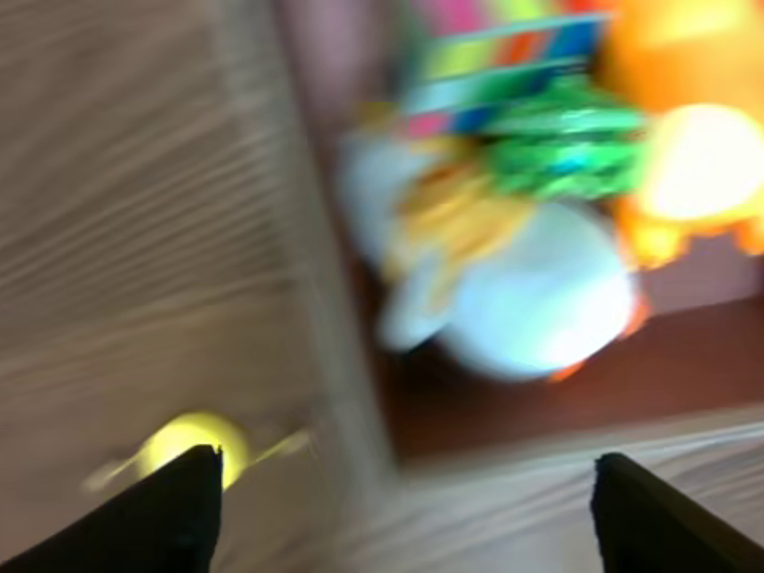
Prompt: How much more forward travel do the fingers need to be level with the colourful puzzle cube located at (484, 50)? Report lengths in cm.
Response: About 9.0 centimetres.

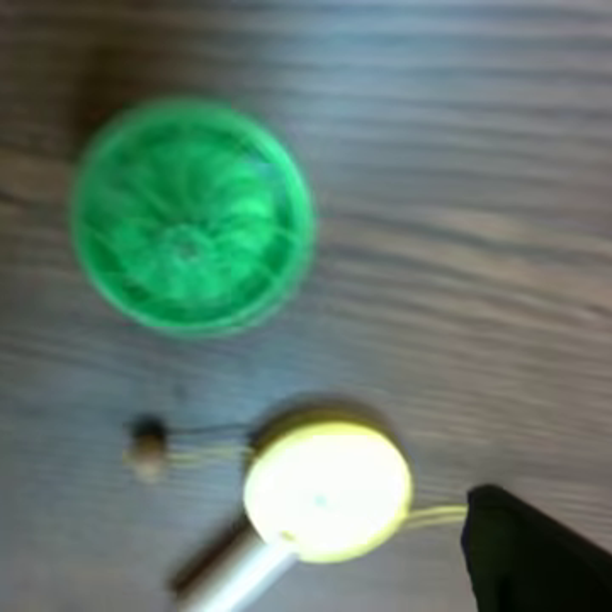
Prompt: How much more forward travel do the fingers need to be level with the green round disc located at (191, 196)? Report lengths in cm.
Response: About 4.0 centimetres.

